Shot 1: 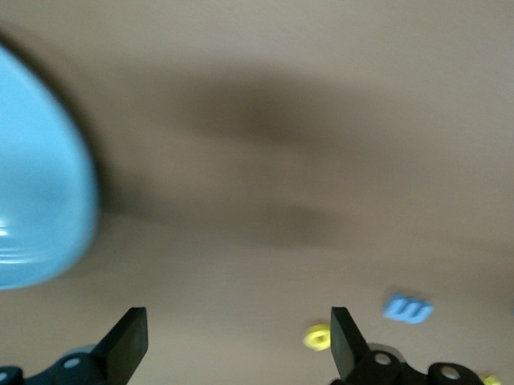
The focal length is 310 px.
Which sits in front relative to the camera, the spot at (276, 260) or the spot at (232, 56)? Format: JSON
{"result": "spot at (232, 56)"}
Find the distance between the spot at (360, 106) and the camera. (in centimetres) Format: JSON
{"result_cm": 19.7}
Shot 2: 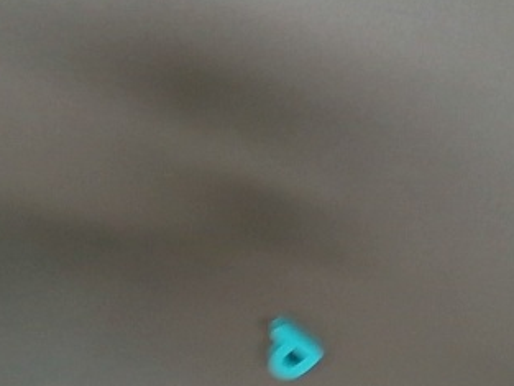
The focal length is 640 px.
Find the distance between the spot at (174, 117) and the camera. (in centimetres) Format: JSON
{"result_cm": 29.9}
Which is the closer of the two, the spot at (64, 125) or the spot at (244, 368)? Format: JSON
{"result": "spot at (64, 125)"}
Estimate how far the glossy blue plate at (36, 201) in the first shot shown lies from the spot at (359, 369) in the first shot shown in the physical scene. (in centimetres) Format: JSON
{"result_cm": 23.5}
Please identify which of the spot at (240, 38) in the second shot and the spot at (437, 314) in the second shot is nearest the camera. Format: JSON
{"result": "spot at (240, 38) in the second shot"}
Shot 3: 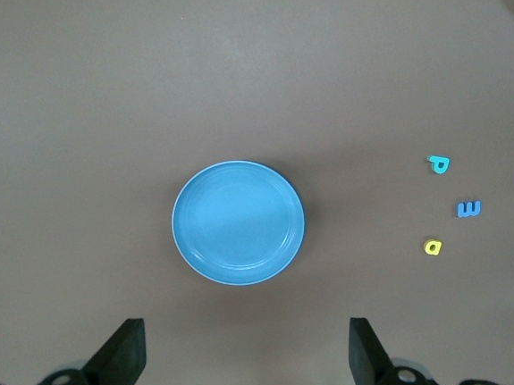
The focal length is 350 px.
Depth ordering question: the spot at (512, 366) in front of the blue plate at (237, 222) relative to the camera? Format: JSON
{"result": false}
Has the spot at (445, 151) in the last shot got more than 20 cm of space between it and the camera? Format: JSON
{"result": true}
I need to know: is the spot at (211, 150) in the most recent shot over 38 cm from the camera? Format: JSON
{"result": true}
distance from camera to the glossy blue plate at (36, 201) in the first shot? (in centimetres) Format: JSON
{"result_cm": 22.2}
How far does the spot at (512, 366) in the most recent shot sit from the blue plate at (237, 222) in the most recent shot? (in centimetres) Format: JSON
{"result_cm": 57.9}
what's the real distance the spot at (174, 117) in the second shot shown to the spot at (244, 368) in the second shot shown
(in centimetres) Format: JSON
{"result_cm": 14.8}
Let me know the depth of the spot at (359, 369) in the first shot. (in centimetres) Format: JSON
{"result_cm": 9.9}
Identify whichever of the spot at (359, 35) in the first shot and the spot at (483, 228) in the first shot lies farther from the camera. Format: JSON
{"result": "spot at (483, 228) in the first shot"}
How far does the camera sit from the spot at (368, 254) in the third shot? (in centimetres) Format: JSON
{"result_cm": 55.9}
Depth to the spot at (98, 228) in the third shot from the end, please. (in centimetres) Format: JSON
{"result_cm": 24.2}
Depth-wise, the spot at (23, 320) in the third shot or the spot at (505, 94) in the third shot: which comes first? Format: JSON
{"result": "spot at (505, 94) in the third shot"}
